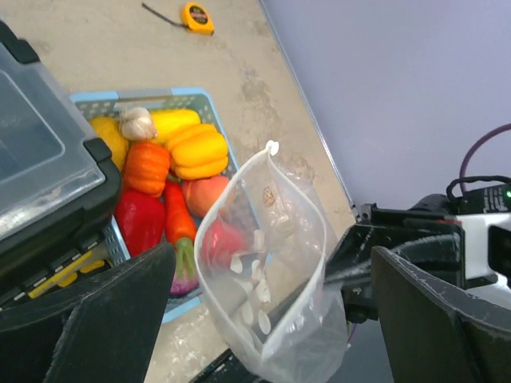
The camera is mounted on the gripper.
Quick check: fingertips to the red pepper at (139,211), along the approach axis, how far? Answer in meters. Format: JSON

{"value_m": 0.195}

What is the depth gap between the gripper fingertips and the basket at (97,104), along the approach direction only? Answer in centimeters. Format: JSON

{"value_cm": 29.3}

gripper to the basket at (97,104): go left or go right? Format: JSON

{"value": "left"}

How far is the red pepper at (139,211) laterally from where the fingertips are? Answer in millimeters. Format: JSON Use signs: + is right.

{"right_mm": -184}

